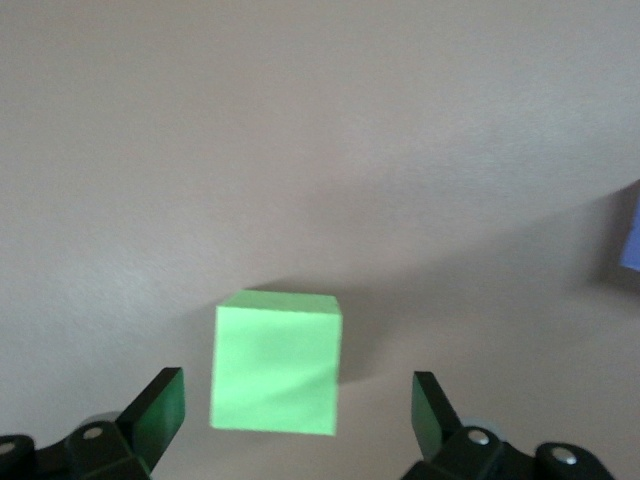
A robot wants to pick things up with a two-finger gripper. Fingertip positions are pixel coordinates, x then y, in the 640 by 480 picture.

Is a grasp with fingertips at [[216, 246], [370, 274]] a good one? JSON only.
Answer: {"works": false, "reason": "misses"}

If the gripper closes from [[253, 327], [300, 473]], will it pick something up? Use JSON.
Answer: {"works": false, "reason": "finger_hits_object"}

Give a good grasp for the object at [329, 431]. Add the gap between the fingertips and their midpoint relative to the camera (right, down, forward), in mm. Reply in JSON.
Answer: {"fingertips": [[207, 348], [352, 356]], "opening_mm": 81, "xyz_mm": [-24, 60, 217]}

